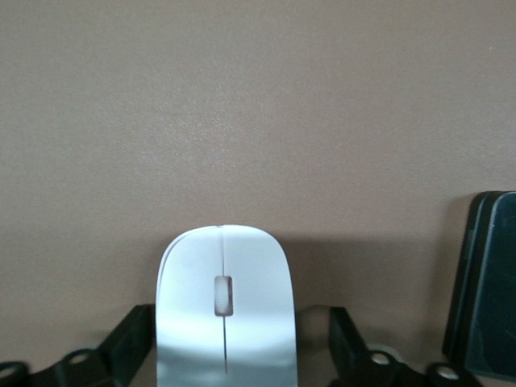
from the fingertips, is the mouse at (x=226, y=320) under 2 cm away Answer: Nope
